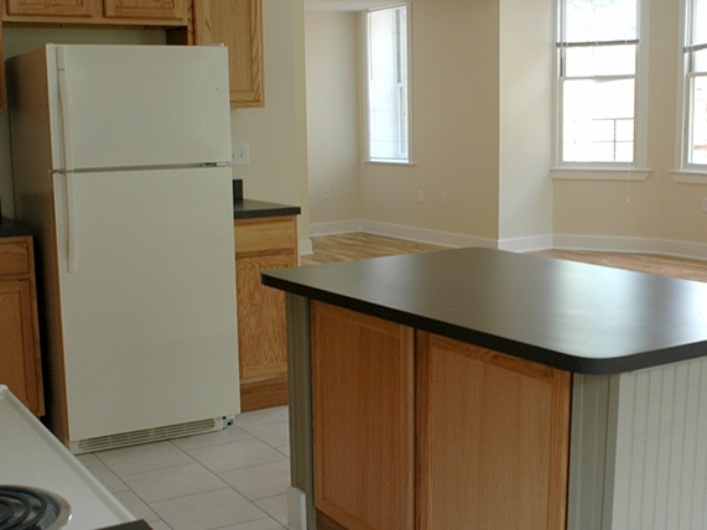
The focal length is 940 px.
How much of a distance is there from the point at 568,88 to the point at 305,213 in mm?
2658

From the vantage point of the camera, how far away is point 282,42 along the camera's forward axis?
15.3ft

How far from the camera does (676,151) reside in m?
7.99

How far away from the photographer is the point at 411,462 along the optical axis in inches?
96.0

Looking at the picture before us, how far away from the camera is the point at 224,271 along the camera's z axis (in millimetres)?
3878

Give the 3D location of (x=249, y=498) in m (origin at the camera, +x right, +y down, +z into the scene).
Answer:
(-0.36, 0.81, 3.28)

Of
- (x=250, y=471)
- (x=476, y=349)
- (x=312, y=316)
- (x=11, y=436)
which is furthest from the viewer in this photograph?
(x=250, y=471)

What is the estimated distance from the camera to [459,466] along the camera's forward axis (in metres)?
2.28

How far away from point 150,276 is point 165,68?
81 centimetres

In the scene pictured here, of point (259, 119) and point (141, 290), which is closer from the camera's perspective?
point (141, 290)

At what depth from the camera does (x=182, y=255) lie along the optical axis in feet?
12.4

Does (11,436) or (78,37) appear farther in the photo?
(78,37)

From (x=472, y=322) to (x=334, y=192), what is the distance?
805cm

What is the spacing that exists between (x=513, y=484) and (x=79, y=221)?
2097 mm

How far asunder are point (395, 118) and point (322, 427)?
23.7 feet

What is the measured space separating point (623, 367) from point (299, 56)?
6.95 meters

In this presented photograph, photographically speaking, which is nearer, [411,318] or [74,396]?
[411,318]

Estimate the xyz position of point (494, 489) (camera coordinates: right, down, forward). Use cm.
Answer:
(32, 52, 217)

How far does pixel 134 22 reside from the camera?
413cm

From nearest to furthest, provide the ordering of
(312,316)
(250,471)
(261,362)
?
(312,316) < (250,471) < (261,362)

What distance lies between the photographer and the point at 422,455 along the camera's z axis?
2.40 metres

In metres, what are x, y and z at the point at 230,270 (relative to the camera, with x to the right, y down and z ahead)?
(-0.51, 0.02, 3.90)

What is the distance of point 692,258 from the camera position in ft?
26.1
